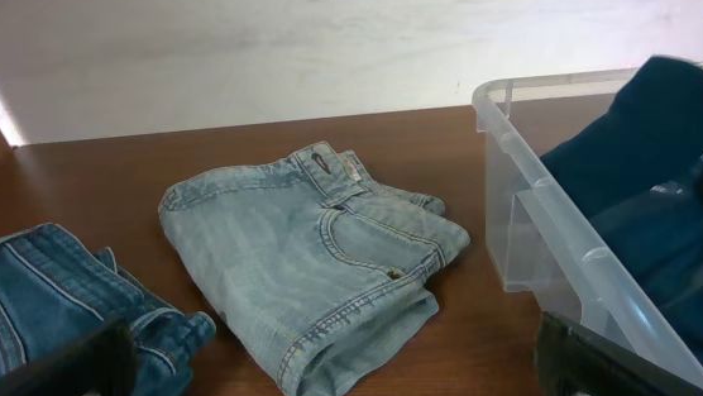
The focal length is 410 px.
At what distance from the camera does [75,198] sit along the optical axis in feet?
1.61

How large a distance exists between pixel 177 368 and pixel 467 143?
407mm

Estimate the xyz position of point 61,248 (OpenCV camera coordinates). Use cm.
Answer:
(-22.8, 4.0, 31.3)

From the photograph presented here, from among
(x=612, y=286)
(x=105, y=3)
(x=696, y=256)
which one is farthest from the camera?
(x=105, y=3)

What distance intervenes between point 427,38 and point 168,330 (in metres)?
0.48

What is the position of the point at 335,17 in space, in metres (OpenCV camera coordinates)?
(-0.021, -0.241, 0.542)

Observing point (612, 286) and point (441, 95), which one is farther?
point (441, 95)

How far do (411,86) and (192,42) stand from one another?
1.031 feet

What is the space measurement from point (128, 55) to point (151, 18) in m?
0.07

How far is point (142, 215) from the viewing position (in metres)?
0.45

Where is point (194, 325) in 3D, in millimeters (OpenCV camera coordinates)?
(-100, 81, 259)

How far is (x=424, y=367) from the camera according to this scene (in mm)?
273

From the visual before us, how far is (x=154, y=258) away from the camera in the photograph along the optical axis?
38.4 cm

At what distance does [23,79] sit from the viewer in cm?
58.4

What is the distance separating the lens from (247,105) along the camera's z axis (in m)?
0.61

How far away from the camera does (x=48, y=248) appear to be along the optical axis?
313mm

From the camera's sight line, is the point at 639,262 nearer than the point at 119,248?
Yes

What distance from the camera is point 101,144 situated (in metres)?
0.61

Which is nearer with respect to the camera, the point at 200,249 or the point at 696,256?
the point at 696,256

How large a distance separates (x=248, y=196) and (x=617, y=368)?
12.91 inches

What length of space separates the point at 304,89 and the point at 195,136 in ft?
0.59

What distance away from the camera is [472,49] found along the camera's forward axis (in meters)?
0.56

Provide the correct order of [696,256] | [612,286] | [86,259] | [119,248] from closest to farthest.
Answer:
[612,286] → [696,256] → [86,259] → [119,248]
